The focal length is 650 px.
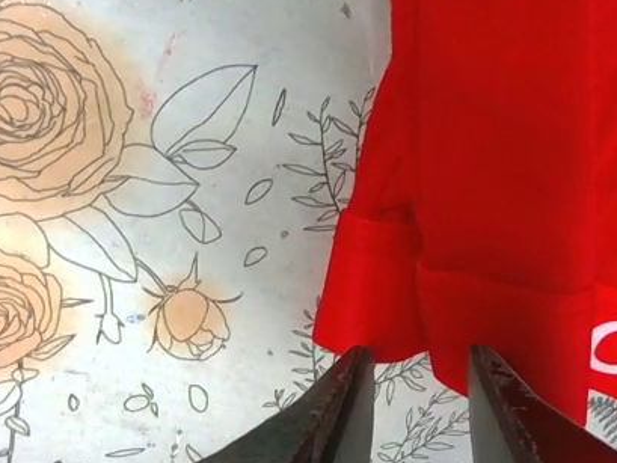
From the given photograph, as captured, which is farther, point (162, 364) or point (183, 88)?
point (162, 364)

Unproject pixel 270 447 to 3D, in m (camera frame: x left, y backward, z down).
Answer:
(0.005, -0.088, 0.029)

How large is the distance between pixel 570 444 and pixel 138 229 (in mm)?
100

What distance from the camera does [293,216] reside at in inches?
6.03

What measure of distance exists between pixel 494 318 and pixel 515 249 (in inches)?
0.66

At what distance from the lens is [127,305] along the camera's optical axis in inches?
5.97

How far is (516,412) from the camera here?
94mm

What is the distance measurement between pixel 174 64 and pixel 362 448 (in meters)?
0.08

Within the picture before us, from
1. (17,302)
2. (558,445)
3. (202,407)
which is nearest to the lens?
(558,445)

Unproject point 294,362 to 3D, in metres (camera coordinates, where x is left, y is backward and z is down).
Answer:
(0.003, -0.168, 0.034)

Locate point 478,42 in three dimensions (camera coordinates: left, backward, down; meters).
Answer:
(-0.033, -0.124, -0.036)

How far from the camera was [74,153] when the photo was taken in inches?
5.41

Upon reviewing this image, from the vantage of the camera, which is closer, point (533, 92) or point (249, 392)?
point (533, 92)

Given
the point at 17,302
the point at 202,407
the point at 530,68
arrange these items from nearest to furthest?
the point at 530,68 → the point at 17,302 → the point at 202,407

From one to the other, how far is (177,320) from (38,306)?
2.8 centimetres

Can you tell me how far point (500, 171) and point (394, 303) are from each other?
4.0 centimetres

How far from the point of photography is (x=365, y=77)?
145 millimetres

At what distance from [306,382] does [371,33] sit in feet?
0.29

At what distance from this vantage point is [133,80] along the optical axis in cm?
13.5

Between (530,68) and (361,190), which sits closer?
(530,68)

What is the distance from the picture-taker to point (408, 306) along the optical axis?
149 millimetres

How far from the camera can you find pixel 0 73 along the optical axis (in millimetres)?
130

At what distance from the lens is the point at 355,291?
0.15 m
